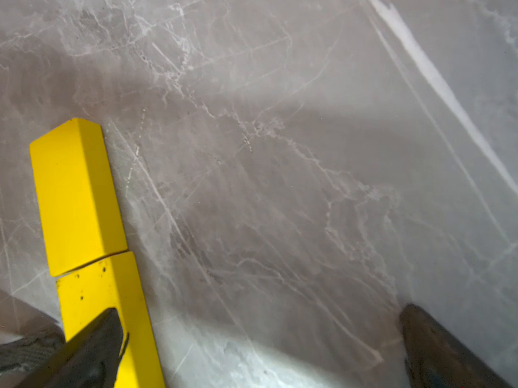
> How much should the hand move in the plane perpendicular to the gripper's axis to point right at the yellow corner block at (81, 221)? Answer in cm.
left by 8.0 centimeters, up by 1.1 centimeters
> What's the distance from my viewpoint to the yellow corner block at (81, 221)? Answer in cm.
about 12.3 centimeters
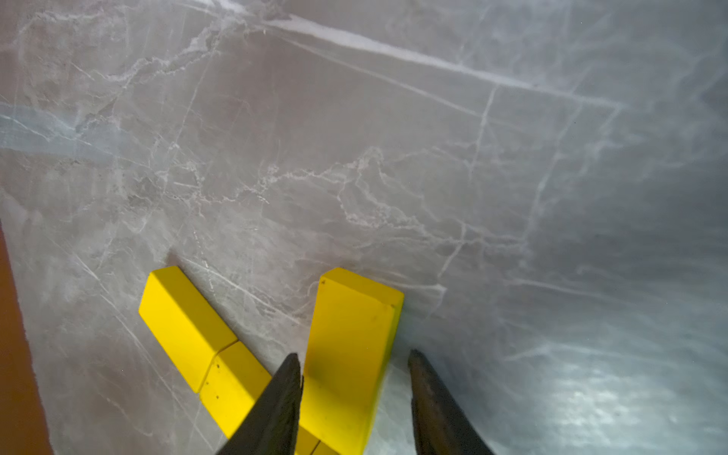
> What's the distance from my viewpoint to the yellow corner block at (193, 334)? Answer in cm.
about 13.2 centimeters
